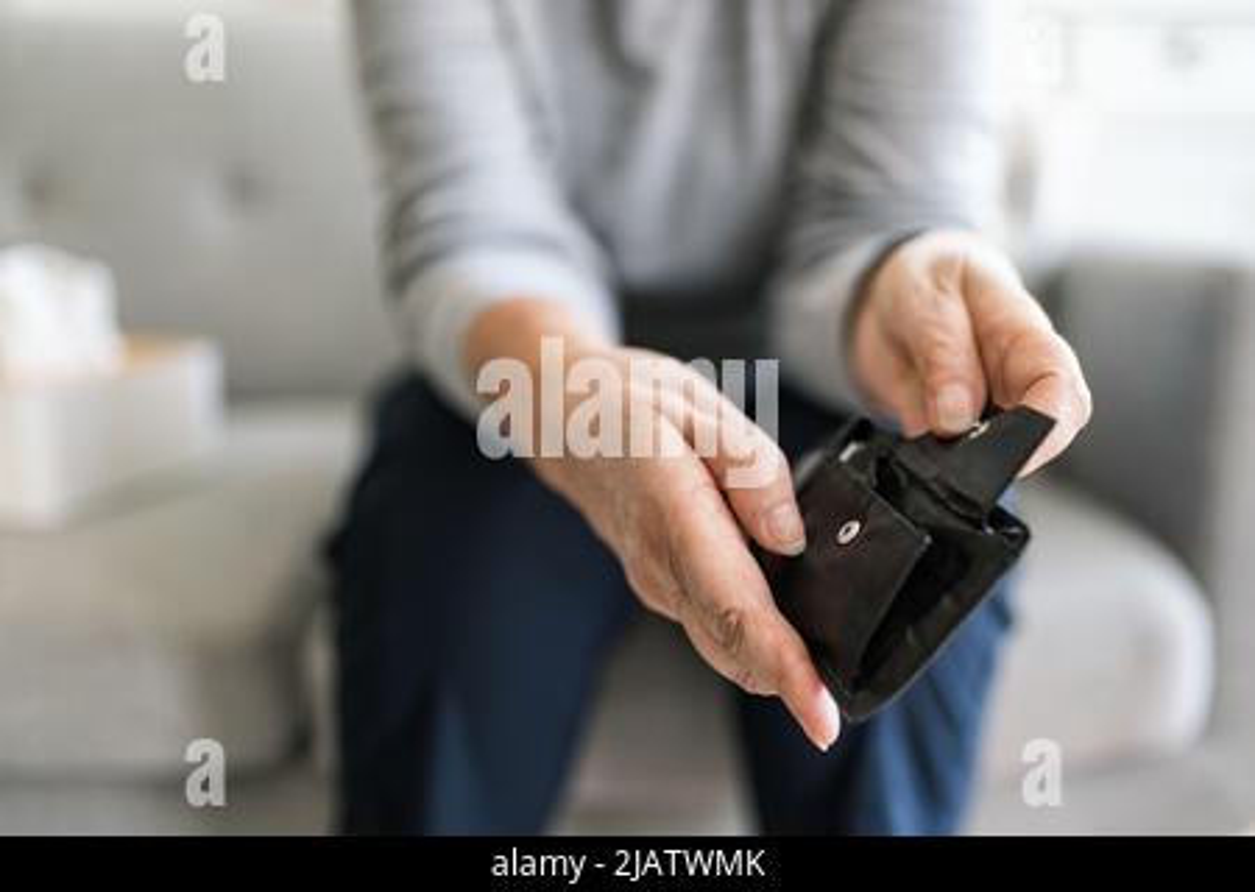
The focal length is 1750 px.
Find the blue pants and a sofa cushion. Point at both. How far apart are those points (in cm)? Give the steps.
Blue pants: at (536, 650), depth ~ 94.5 cm
Sofa cushion: at (1100, 642), depth ~ 105.5 cm
Gap in the image plane ~ 33.4 cm
Depth gap = 105.5 - 94.5 = 11.0 cm
Total distance = sqrt(gap in the image plane**2 + depth gap**2) = sqrt(33.4**2 + 11.0**2) = 35.2 cm
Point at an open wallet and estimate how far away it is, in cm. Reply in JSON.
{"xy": [899, 547], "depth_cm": 69.2}
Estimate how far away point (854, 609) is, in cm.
69.8
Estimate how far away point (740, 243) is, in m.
1.124
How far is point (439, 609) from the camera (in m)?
0.936
